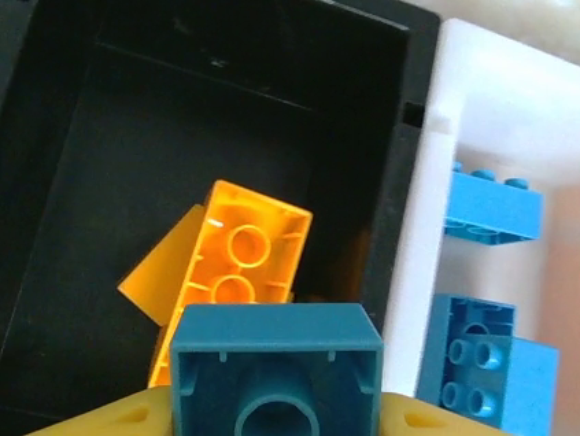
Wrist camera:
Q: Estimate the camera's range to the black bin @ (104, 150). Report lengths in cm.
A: about 20.7 centimeters
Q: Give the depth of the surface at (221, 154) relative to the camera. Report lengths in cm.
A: about 21.9 centimeters
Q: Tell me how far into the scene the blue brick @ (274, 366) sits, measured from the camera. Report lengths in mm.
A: about 86 millimeters
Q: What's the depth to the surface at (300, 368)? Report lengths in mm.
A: about 89 millimeters
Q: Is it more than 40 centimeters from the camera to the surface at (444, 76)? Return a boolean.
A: false
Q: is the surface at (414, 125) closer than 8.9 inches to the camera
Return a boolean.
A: true
